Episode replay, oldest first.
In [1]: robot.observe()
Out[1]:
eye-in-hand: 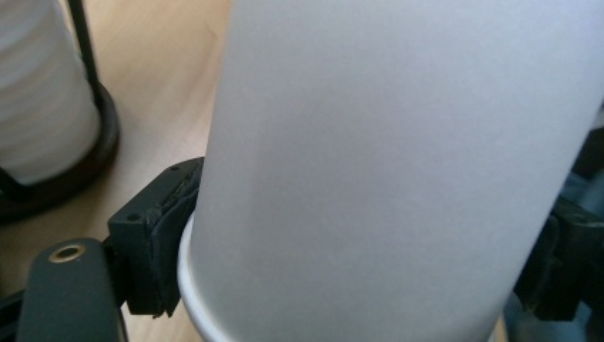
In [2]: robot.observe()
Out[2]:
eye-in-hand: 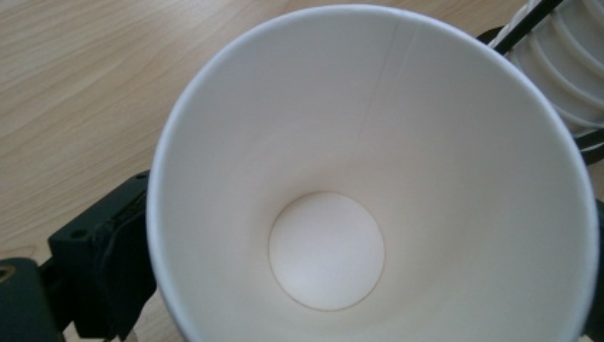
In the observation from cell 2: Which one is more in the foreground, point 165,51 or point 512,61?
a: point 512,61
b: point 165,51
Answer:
a
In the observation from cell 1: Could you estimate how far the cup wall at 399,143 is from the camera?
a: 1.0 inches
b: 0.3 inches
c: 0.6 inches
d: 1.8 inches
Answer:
d
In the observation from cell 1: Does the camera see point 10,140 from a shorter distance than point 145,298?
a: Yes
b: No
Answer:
b
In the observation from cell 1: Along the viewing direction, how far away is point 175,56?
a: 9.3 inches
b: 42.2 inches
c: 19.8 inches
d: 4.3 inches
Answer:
a
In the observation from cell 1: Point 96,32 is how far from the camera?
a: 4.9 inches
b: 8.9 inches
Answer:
b
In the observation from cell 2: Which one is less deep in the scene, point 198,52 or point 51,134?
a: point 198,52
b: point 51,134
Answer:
b
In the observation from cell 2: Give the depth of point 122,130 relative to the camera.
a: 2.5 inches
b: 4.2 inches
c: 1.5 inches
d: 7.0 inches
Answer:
d
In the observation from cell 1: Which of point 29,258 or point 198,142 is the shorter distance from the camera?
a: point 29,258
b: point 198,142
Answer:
a
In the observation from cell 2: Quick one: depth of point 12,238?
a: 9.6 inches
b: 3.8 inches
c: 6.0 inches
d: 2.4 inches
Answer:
c
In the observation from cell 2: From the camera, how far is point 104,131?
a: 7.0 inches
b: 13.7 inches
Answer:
a
